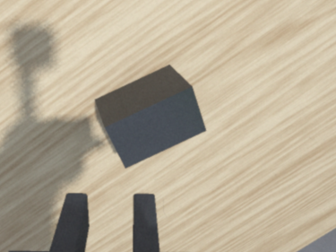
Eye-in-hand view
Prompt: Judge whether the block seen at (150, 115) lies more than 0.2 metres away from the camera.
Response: Yes.

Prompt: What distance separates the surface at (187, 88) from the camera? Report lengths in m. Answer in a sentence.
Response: The estimated depth of the surface at (187, 88) from the camera is 0.33 metres.

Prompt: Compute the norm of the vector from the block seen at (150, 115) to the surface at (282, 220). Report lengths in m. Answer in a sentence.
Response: The straight-line distance between the block seen at (150, 115) and the surface at (282, 220) is 0.34 metres.

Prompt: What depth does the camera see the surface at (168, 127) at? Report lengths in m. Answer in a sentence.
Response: In this image, the depth of the surface at (168, 127) is roughly 0.34 metres.

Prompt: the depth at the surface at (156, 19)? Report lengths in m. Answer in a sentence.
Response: The distance from the camera to the surface at (156, 19) comes out to 0.35 metres.

